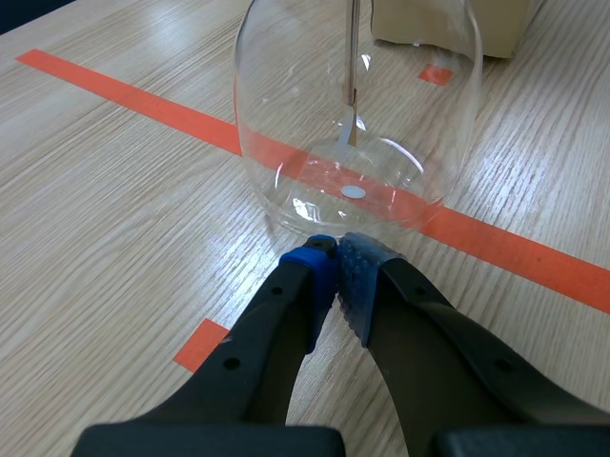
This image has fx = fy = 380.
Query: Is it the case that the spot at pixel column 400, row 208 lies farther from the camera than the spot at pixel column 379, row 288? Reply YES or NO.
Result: YES.
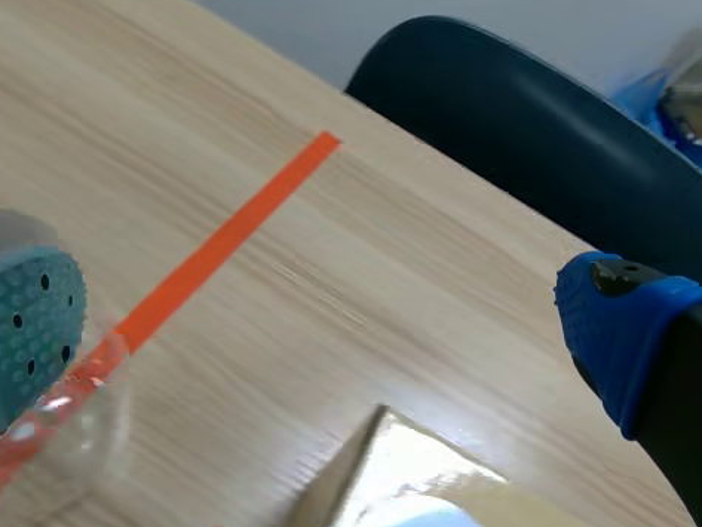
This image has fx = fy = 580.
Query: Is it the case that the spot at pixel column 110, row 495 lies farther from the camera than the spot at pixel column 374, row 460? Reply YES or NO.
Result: YES.
